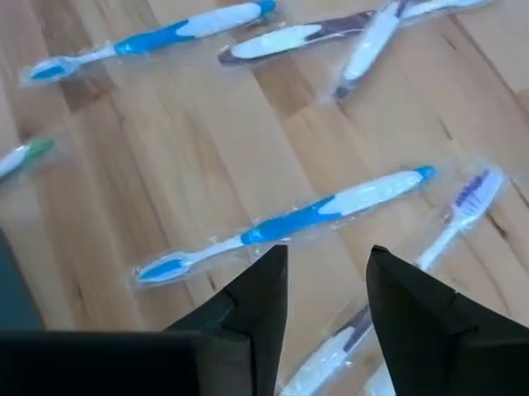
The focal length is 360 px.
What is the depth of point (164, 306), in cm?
21.9
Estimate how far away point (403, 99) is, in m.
0.221
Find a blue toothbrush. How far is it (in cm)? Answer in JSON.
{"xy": [356, 199], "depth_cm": 20.6}
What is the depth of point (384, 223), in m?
0.207
